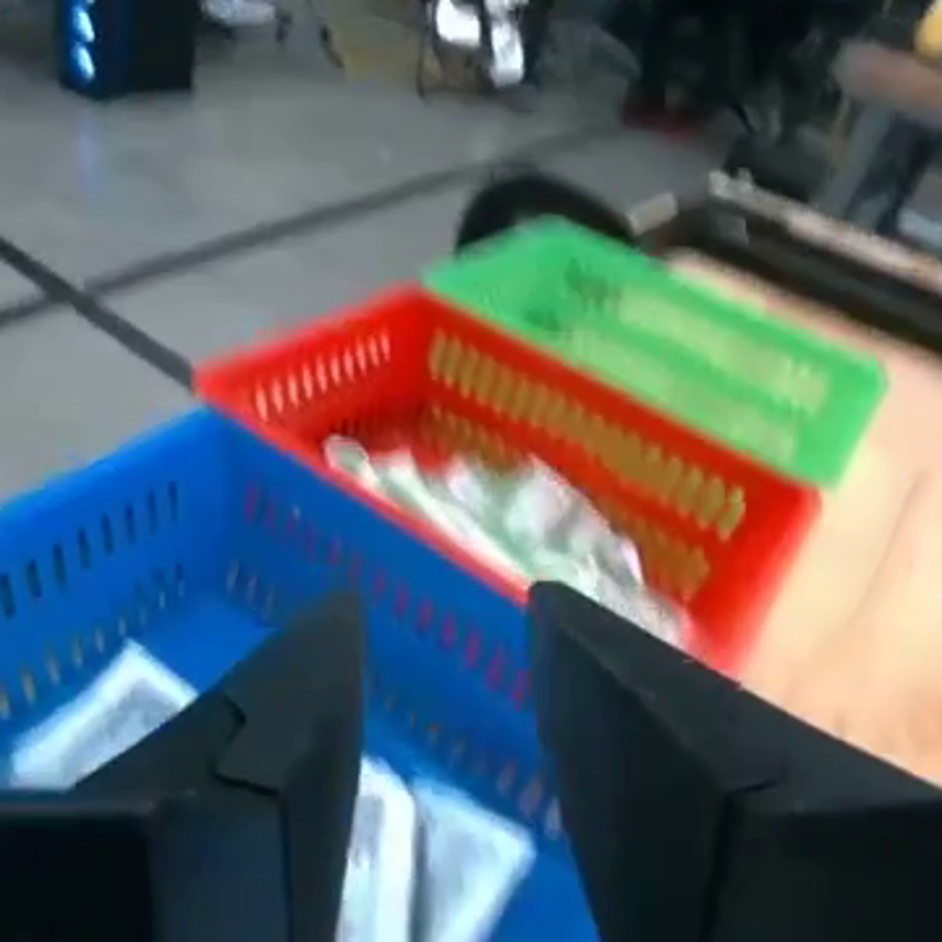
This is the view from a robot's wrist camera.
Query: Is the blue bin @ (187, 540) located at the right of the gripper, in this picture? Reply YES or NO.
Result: NO.
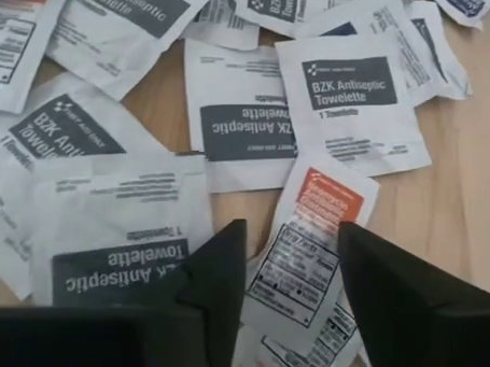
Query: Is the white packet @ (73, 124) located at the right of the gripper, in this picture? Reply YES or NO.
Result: NO.
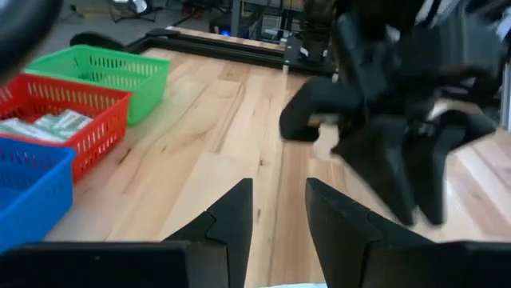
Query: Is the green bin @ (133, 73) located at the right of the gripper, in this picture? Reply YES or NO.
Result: NO.
